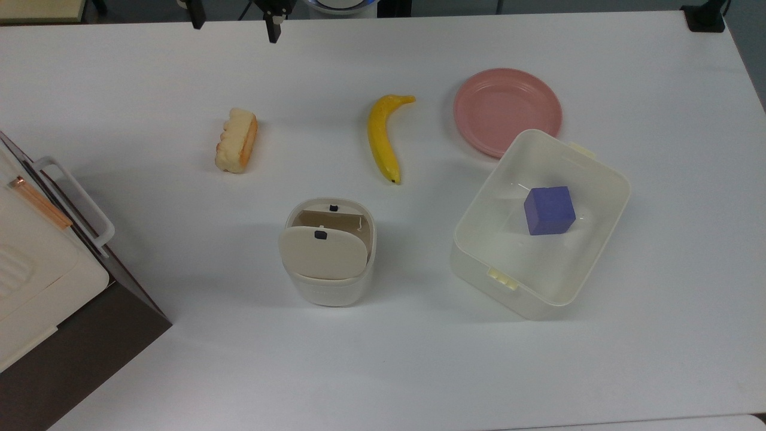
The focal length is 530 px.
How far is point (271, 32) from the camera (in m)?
0.597
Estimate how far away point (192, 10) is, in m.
0.598
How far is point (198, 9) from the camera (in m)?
0.610
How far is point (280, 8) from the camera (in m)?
0.566
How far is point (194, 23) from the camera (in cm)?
61.4
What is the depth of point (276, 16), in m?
0.582
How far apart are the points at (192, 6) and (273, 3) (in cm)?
9.8
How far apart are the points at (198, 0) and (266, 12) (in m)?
0.093
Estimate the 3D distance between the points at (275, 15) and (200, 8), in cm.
10.1
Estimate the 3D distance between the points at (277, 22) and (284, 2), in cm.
3.5
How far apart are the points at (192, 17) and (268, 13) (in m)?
0.099
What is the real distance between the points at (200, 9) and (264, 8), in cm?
9.6
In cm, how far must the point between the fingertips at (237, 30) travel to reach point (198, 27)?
4.4
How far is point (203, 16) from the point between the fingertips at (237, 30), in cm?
4.4
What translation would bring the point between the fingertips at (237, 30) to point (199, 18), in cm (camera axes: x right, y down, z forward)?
-4.2, -1.3, -0.5
